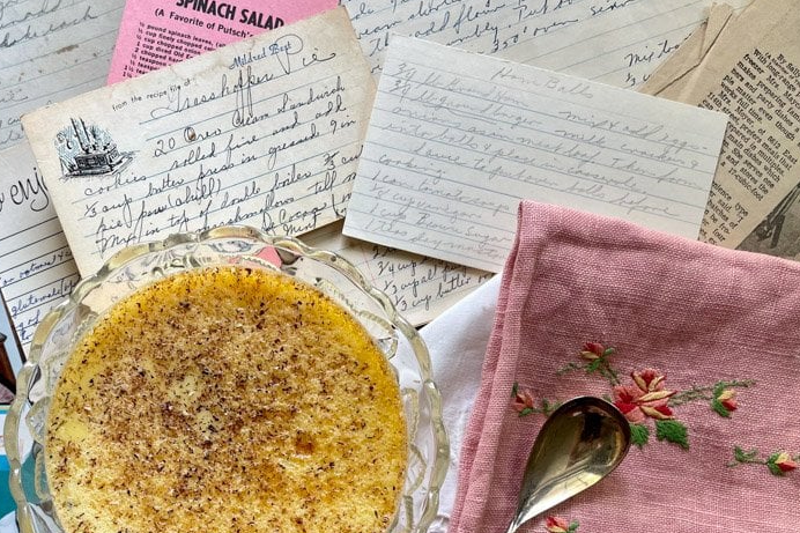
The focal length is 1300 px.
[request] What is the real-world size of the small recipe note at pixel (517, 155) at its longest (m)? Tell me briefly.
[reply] I'd say 0.131m.
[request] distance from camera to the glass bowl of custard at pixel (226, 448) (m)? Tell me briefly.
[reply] About 0.439m from the camera.
